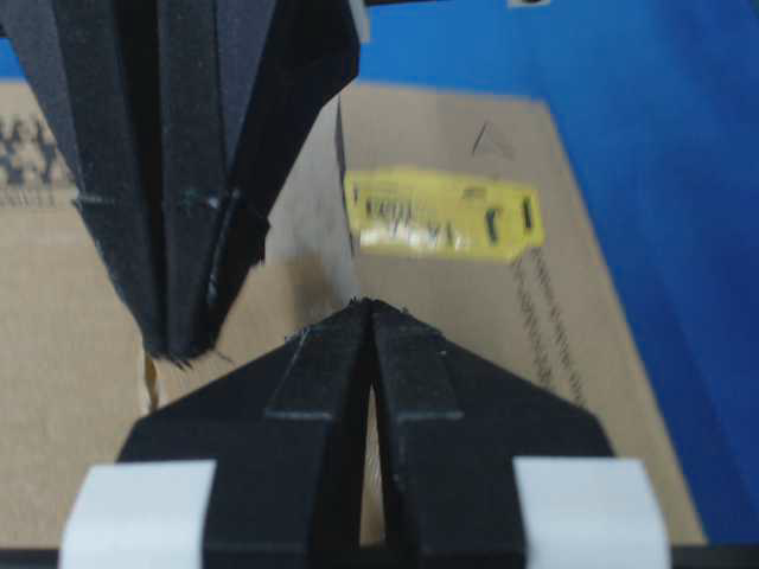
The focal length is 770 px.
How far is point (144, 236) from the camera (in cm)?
11.4
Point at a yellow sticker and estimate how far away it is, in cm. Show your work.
Position in the image: (446, 212)
Endpoints: (347, 207), (541, 220)
Span in the image = sqrt((541 - 347)^2 + (220 - 207)^2) = 194 px
Real span ≈ 6.0 cm
Distance from the camera = focal length * real span / span in the image = 770 * 6.0 / 194 = 23.8 cm
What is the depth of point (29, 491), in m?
0.165
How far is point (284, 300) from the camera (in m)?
0.206
